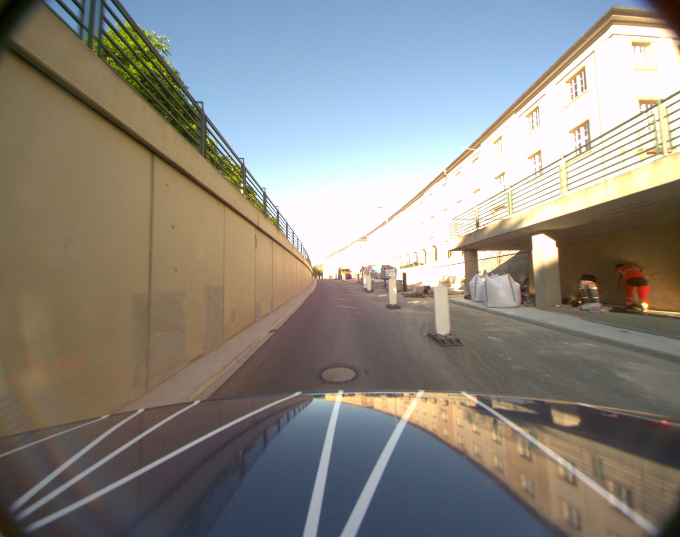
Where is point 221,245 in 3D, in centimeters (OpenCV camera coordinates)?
(-254, -54, 504)

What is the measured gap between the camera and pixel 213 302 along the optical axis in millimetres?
4683

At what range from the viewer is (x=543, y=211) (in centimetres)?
693

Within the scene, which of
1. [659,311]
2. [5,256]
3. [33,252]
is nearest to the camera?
[5,256]

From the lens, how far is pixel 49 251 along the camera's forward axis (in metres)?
2.03

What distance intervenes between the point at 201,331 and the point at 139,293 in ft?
4.95

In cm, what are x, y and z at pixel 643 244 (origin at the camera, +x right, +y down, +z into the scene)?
(1034, -92, 817)

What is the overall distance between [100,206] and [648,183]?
873 cm

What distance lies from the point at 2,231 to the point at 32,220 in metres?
0.21

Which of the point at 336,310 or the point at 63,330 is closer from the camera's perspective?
the point at 63,330

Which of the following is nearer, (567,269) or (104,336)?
(104,336)

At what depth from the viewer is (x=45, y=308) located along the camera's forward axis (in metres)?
2.00

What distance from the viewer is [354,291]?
19.8 meters

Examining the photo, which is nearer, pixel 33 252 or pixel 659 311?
pixel 33 252

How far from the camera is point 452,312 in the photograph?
30.1 feet

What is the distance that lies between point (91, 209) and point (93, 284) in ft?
2.45

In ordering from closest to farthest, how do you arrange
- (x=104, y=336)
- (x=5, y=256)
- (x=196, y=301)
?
(x=5, y=256)
(x=104, y=336)
(x=196, y=301)

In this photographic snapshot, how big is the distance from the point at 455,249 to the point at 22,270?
13.2m

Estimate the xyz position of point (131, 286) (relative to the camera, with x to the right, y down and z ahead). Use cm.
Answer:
(-249, 18, 283)

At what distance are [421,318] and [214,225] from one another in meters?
6.80

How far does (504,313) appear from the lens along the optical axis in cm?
832

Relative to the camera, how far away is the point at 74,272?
2217 millimetres

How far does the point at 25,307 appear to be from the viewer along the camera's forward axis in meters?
1.87
